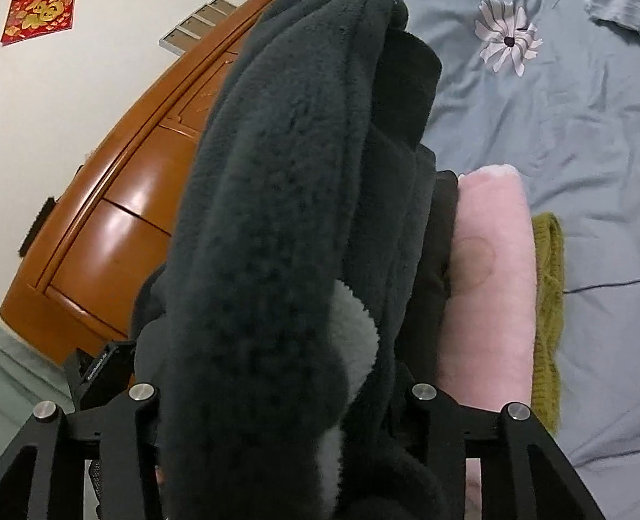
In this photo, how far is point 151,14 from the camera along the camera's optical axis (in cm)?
97.6

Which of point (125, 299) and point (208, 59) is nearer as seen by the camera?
point (125, 299)

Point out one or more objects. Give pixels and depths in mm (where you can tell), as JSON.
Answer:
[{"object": "wooden headboard", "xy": [129, 218], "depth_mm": 725}, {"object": "dark grey fleece garment", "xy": [297, 207]}, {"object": "blue flowered bed sheet", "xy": [607, 114]}]

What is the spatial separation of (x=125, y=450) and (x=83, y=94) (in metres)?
1.250

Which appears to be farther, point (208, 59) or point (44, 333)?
point (208, 59)

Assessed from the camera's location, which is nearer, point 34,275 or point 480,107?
point 480,107

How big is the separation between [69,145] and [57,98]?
0.213 meters

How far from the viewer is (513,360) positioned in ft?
0.540

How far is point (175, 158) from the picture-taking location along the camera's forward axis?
2.625ft

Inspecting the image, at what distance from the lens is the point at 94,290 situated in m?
0.656

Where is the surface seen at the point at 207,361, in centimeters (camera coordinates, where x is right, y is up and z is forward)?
(-2.1, -2.0, 5.9)

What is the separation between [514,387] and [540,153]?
25.3 centimetres

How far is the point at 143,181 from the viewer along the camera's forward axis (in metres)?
0.758

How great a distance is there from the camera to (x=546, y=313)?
199 millimetres

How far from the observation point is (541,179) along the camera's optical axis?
0.275 metres

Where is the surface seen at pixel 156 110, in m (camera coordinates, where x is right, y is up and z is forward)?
(-0.470, 0.437, 0.818)

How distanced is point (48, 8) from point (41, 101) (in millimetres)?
553

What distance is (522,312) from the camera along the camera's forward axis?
0.177 metres
